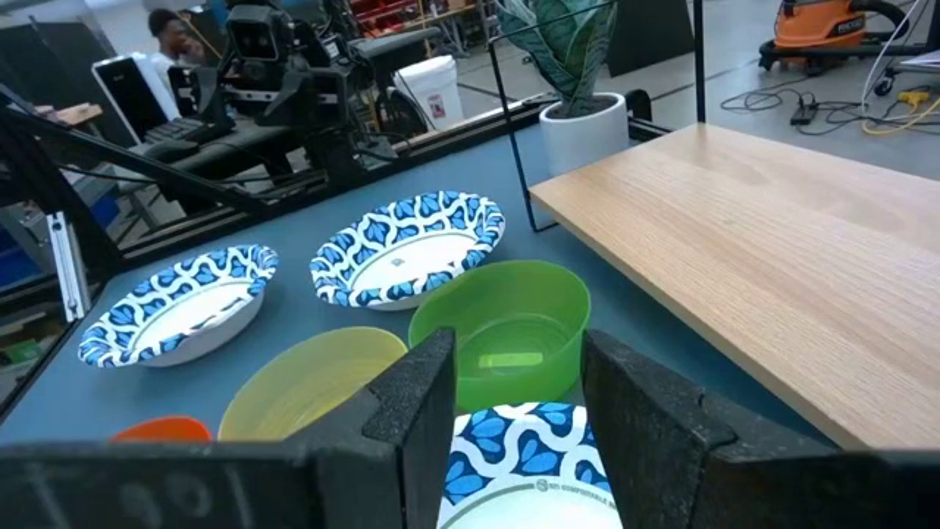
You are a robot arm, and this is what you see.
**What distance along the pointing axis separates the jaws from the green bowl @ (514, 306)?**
8.9 in

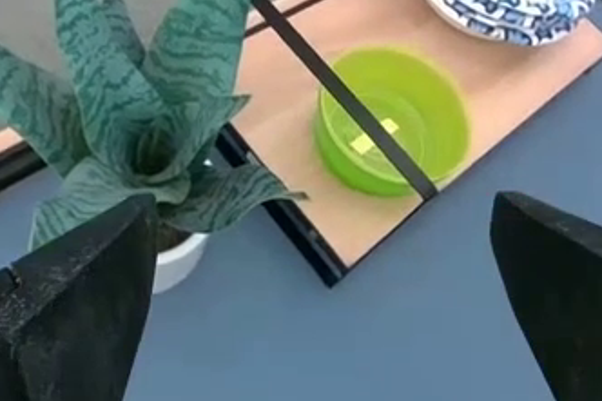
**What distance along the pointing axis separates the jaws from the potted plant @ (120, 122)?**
7.5 in

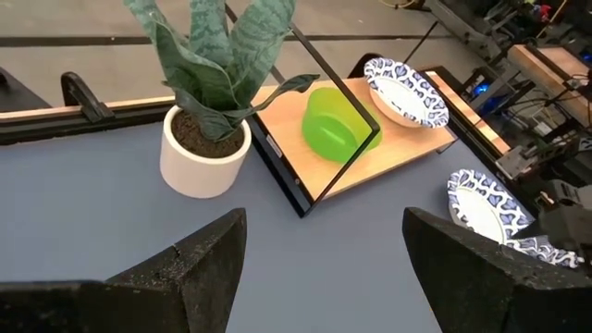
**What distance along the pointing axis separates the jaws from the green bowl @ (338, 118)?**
10.6 in

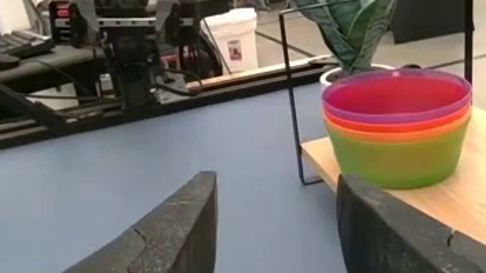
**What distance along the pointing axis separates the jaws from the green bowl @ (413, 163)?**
8.3 in

